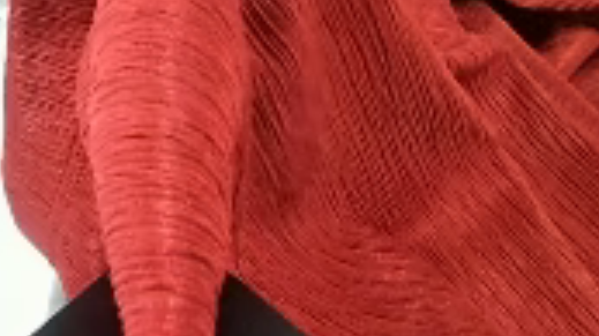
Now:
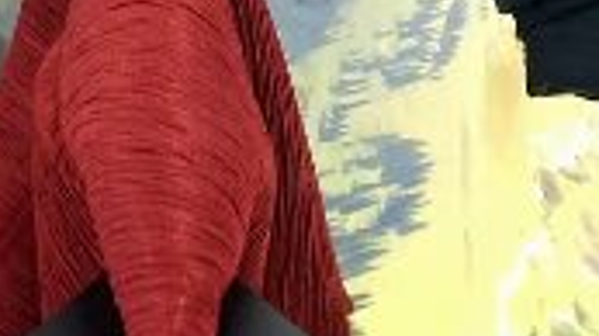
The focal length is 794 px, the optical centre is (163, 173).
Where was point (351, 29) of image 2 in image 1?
out of view
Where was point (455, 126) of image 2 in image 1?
out of view
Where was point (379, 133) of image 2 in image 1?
out of view
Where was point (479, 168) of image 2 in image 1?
out of view
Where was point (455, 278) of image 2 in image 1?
out of view
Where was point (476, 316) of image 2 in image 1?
out of view
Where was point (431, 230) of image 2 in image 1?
out of view
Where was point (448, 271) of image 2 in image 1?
out of view
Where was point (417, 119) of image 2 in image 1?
out of view
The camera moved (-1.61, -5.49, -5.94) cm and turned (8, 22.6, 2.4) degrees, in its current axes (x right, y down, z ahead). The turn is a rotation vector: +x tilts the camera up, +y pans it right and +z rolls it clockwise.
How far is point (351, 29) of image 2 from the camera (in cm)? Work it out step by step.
Same point in image 1: out of view, so can't triangulate
Depth by eye ≈ 73.0 cm
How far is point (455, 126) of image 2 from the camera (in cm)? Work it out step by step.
Same point in image 1: out of view, so can't triangulate
Depth by eye ≈ 60.0 cm
